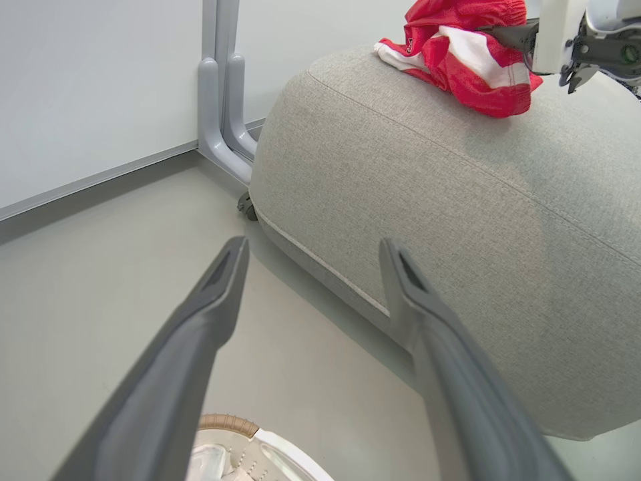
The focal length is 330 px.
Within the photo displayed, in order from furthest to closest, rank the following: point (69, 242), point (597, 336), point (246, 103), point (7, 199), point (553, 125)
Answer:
point (246, 103)
point (69, 242)
point (7, 199)
point (553, 125)
point (597, 336)

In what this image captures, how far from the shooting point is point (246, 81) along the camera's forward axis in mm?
717

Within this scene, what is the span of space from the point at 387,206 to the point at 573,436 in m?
0.36

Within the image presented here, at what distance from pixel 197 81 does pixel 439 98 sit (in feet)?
1.50

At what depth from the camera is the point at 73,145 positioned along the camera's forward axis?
0.49 meters

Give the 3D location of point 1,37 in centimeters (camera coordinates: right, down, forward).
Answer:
(-37.8, -24.3, 35.0)

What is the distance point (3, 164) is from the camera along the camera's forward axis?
42.2 cm

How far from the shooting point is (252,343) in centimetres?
49.6

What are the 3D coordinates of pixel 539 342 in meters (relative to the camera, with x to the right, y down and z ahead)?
(0.234, 0.108, 0.342)

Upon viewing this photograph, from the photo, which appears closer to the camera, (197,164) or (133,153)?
(133,153)

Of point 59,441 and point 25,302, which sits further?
point 25,302

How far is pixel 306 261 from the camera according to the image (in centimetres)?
51.1

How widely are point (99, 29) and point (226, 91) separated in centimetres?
27.2

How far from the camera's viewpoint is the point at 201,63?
592 mm

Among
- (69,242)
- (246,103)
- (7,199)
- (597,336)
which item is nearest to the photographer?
(597,336)

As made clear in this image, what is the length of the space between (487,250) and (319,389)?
30.6 cm

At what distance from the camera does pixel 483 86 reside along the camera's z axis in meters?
0.34

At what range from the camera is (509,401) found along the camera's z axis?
6.3 centimetres

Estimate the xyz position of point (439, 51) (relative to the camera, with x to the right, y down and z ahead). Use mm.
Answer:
(129, -205, 358)

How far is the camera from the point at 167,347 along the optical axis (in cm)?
6.9

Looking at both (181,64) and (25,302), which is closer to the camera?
(25,302)

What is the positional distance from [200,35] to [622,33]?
23.02 inches

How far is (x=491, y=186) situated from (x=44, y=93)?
1.902ft
